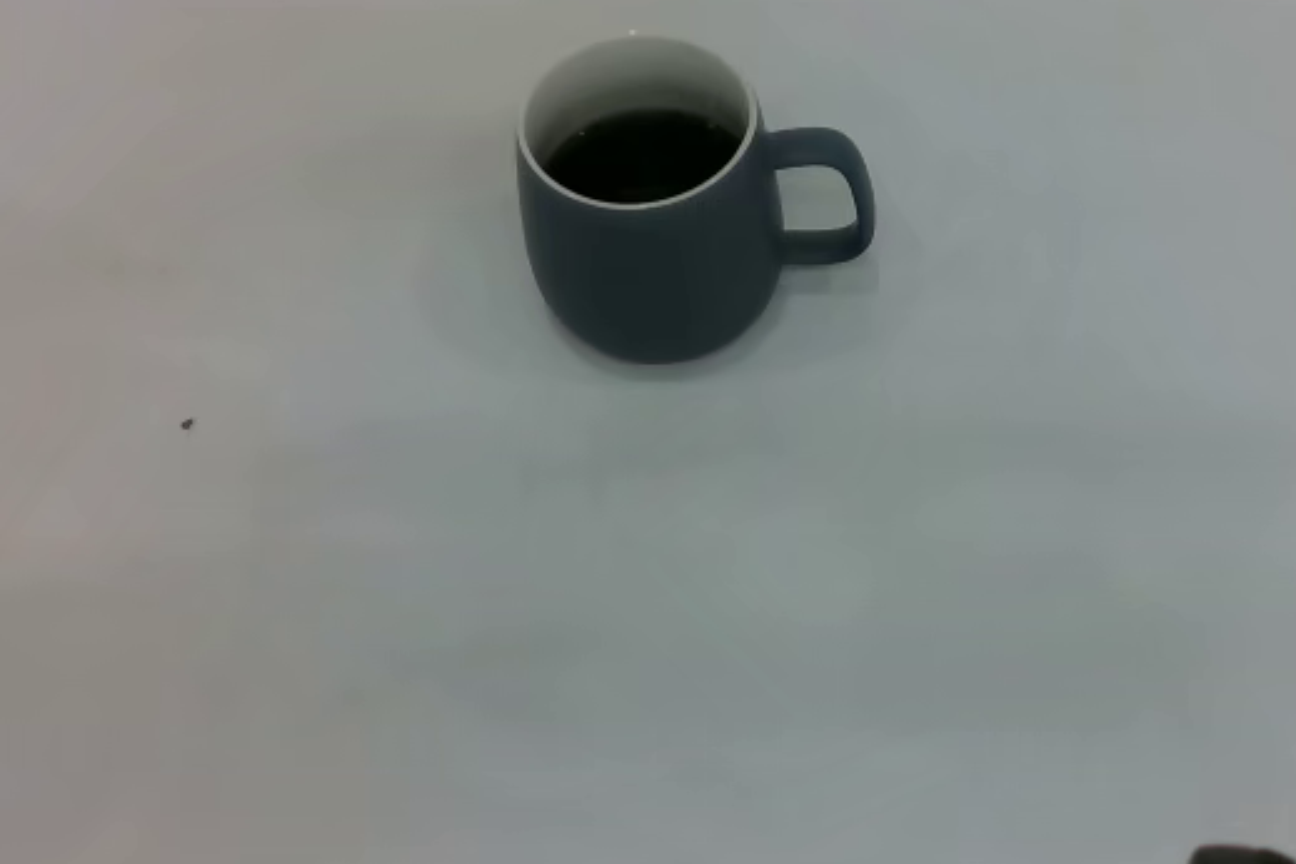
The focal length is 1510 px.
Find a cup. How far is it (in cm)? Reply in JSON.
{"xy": [657, 280], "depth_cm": 52.6}
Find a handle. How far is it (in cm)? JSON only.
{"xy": [795, 148], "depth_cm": 54.8}
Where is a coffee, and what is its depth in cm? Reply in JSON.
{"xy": [645, 156], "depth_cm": 55.9}
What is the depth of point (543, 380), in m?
0.565
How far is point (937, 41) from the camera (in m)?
0.650
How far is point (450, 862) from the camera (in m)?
0.473
